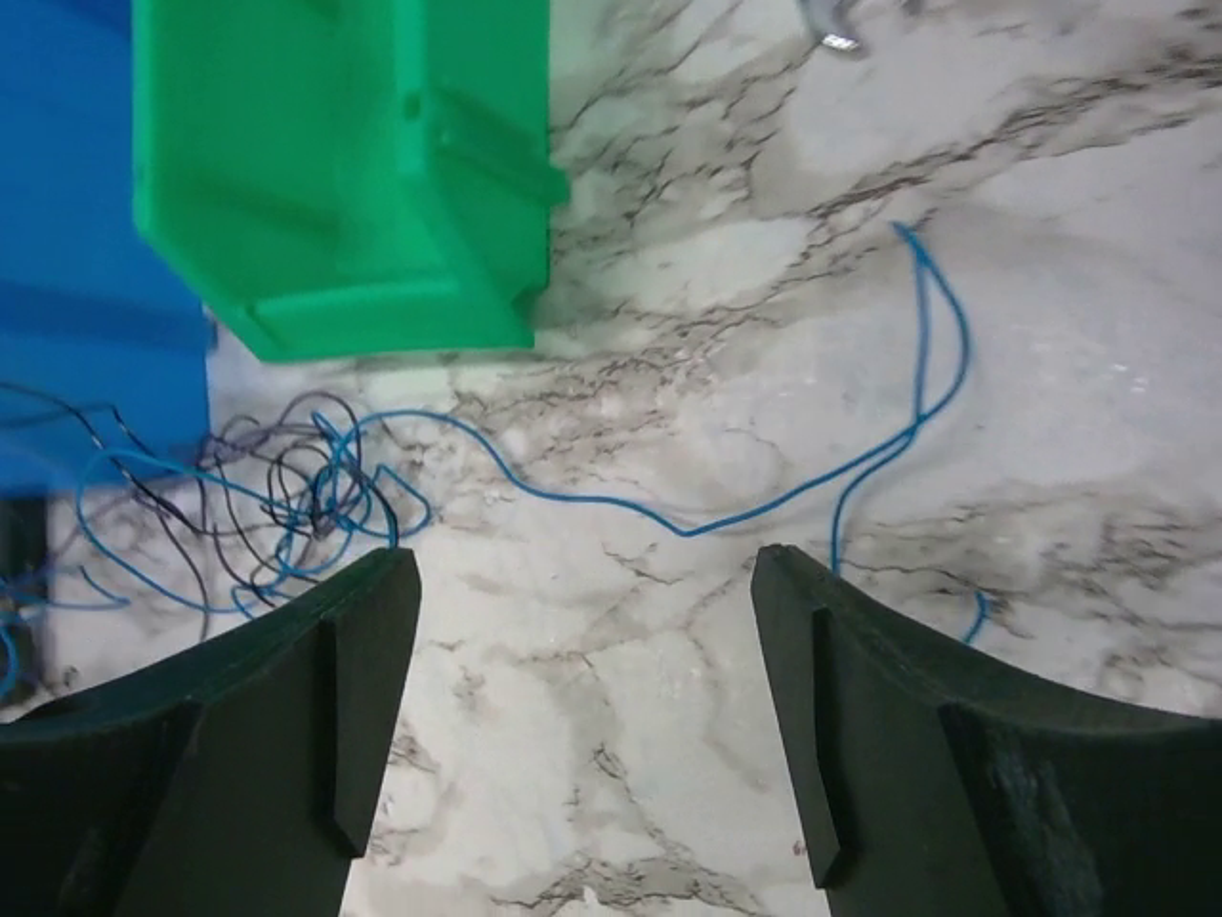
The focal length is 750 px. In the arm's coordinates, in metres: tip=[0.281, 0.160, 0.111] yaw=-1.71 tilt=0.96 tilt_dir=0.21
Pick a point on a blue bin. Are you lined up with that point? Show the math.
Blue bin: pixel (100, 325)
Where the gripper would land if lowered vertically: (736, 525)
Offset right in the image ≈ -0.245 m
Offset up in the image ≈ 0.079 m
Image right, in the arm's axes = (cos(yaw), sin(yaw)) = (cos(-1.71), sin(-1.71)) = (-0.139, -0.990)
Image up, in the arm's axes = (-sin(yaw), cos(yaw)) = (0.990, -0.139)
Move = offset right * image right + offset up * image up = -0.245 * (-0.139, -0.990) + 0.079 * (0.990, -0.139) = (0.112, 0.232) m
Target = tip + move = (0.281, 0.160) + (0.112, 0.232) = (0.393, 0.392) m
Distance to move = sqrt(0.112^2 + 0.232^2) = 0.258 m
Lined up (within 0.02 m)? 0.258 >= 0.02, so no
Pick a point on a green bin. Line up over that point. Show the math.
Green bin: pixel (350, 186)
Where the gripper would land if lowered vertically: (736, 525)
Offset right in the image ≈ -0.155 m
Offset up in the image ≈ 0.134 m
Image right, in the arm's axes = (cos(yaw), sin(yaw)) = (cos(-1.71), sin(-1.71)) = (-0.139, -0.990)
Image up, in the arm's axes = (-sin(yaw), cos(yaw)) = (0.990, -0.139)
Move = offset right * image right + offset up * image up = -0.155 * (-0.139, -0.990) + 0.134 * (0.990, -0.139) = (0.154, 0.135) m
Target = tip + move = (0.281, 0.160) + (0.154, 0.135) = (0.435, 0.295) m
Distance to move = sqrt(0.154^2 + 0.135^2) = 0.205 m
Lined up before the move (within 0.02 m)? 0.205 >= 0.02, so no
